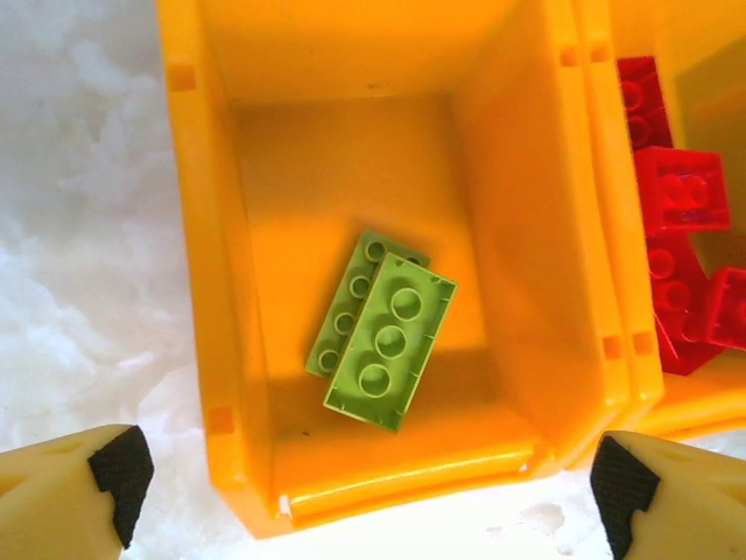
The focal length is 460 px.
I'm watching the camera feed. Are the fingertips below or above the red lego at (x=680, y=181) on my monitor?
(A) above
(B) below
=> (B)
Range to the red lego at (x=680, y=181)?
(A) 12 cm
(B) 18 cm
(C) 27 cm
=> (B)
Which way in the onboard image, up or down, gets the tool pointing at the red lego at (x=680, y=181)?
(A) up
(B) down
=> (A)
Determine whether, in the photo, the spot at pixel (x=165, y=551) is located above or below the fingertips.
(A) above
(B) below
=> (B)
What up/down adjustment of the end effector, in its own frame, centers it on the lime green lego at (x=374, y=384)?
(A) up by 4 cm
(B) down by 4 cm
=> (B)
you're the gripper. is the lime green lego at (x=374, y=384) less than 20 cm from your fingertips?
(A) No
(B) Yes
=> (B)
